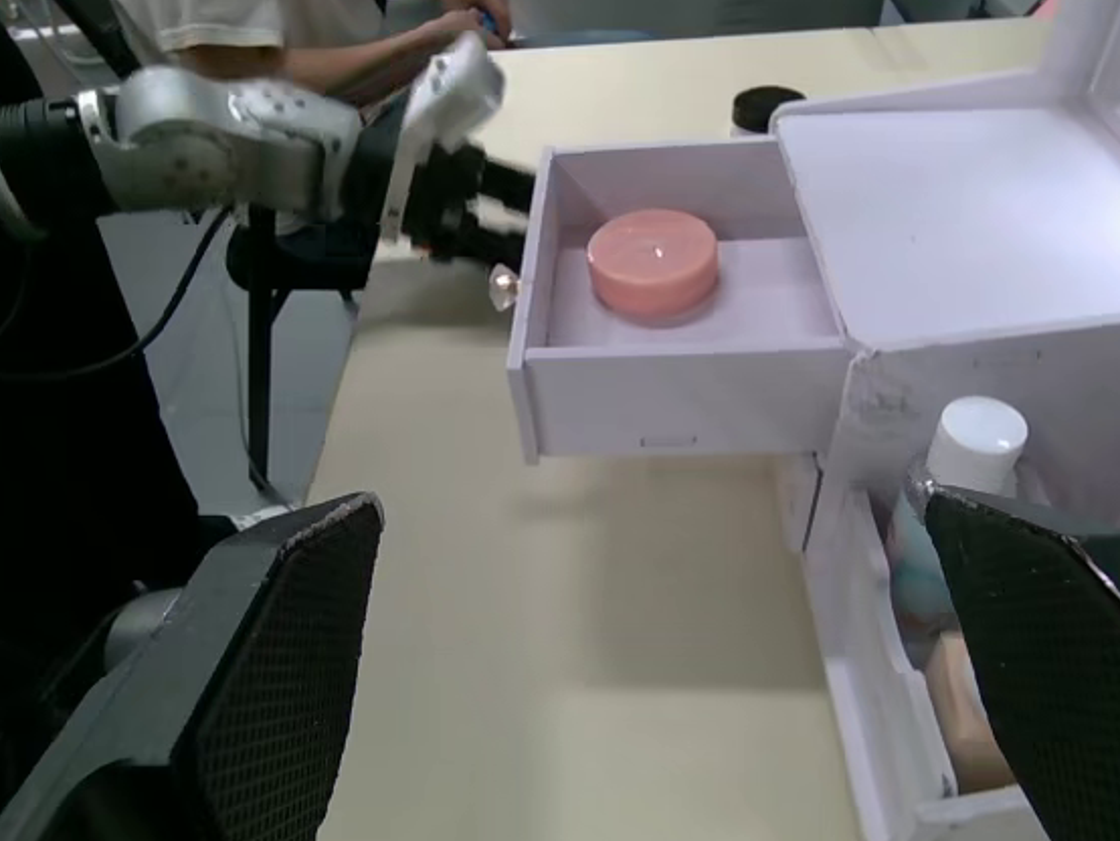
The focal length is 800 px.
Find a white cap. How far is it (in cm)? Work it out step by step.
Position in the image: (981, 435)
Edges: (936, 430), (1016, 458)
Span in pixels = √((1016 − 936)² + (458 − 430)²) = 85 px
True span ≈ 2.2 cm
Distance = focal length × true span ÷ span in pixels = 800 × 2.2 ÷ 85 = 20.7 cm
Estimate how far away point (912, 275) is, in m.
0.257
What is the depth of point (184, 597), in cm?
6.9
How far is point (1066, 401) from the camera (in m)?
0.239
